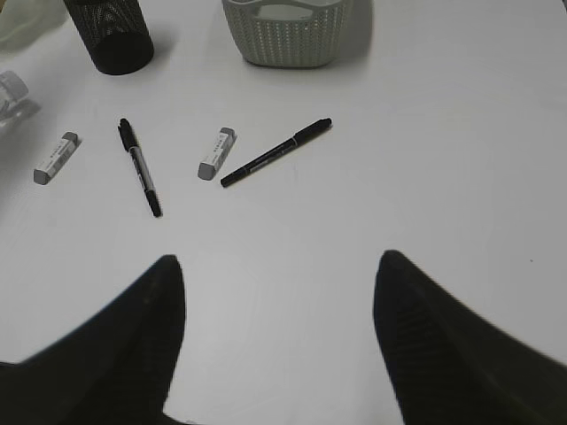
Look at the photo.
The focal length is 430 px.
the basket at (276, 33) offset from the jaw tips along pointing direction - 40.7 centimeters
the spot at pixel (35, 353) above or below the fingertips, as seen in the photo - below
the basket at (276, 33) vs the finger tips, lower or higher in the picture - higher
